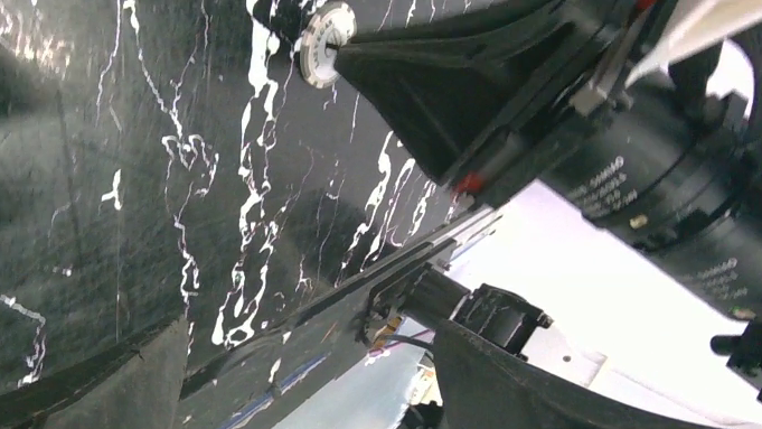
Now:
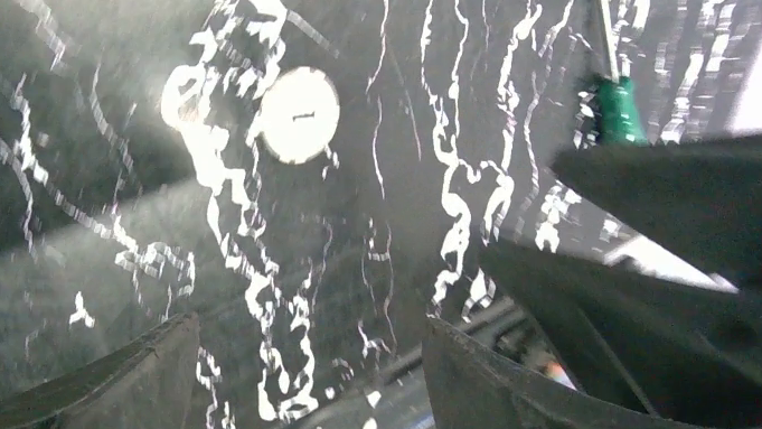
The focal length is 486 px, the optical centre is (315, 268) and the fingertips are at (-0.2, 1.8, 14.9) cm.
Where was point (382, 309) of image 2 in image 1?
[319, 248]
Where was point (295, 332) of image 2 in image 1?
[262, 255]
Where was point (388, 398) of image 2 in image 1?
[294, 338]
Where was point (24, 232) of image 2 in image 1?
[97, 84]
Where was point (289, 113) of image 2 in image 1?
[325, 39]
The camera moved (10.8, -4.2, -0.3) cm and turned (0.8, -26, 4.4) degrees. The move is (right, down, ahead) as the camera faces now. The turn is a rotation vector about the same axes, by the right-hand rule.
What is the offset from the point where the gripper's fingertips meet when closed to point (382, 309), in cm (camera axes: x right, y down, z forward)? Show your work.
Match in image 1: (319, 248)
Lens distortion: small
With the camera's turn undone = (319, 248) rotated by (-0.8, 26, -4.4) degrees = (555, 243)
Shift in x = 555 − 382 = 173 px
Pixels from centre = 555 − 315 = 240 px
Depth = (focal length × move right − pixels from centre × move ahead) / shift = (486 × 10.8 − 240 × (-0.3)) / 173 = (5248.8 − (-72)) / 173 = 5320.8 / 173 = 30.8 cm
Right of the camera = (x − centre x) × depth / focal length = (382 − 315) × 30.8 / 486 = 4.2 cm
Down from the camera = (y − centre y) × depth / focal length = (309 − 268) × 30.8 / 486 = 2.6 cm
From the fingertips = (right, down, depth) − fingertips = (4.2, 2.6, 30.8) − (-0.2, 1.8, 14.9) = (4.4, 0.8, 15.9) cm
Between the fingers? no
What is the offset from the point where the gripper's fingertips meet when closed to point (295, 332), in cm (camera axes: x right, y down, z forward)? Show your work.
Match in image 1: (262, 255)
Lens distortion: small
With the camera's turn undone = (262, 255) rotated by (-0.8, 26, -4.4) degrees = (489, 257)
Shift in x = 489 − 295 = 194 px
Pixels from centre = 489 − 315 = 174 px
Depth = (focal length × move right − pixels from centre × move ahead) / shift = (486 × 10.8 − 174 × (-0.3)) / 194 = (5248.8 − (-52.2)) / 194 = 5301 / 194 = 27.3 cm
Right of the camera = (x − centre x) × depth / focal length = (295 − 315) × 27.3 / 486 = -1.1 cm
Down from the camera = (y − centre y) × depth / focal length = (332 − 268) × 27.3 / 486 = 3.6 cm
From the fingertips = (right, down, depth) − fingertips = (-1.1, 3.6, 27.3) − (-0.2, 1.8, 14.9) = (-0.9, 1.8, 12.4) cm
Between the fingers? no
